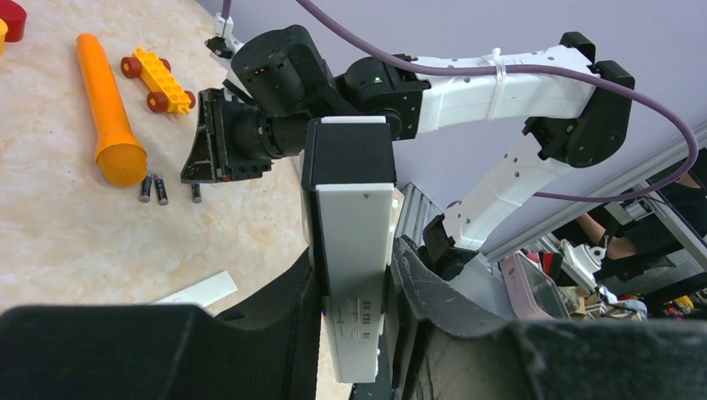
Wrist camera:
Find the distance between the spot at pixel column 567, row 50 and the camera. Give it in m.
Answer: 0.365
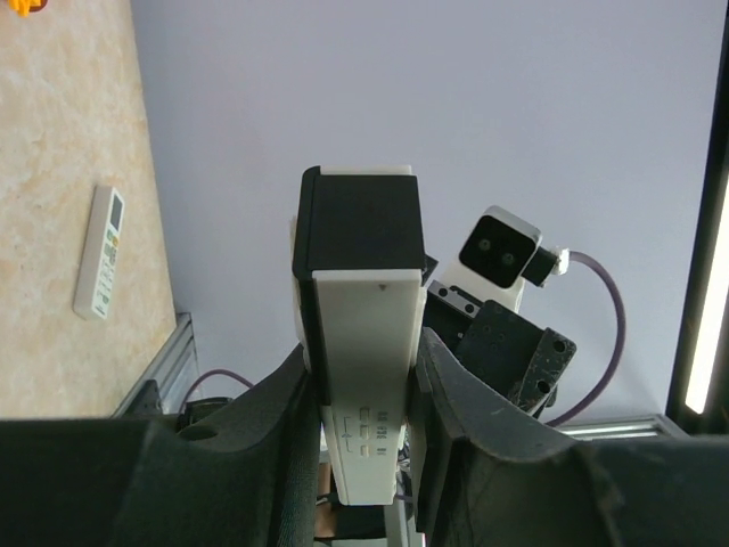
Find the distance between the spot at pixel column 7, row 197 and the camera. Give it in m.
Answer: 0.397
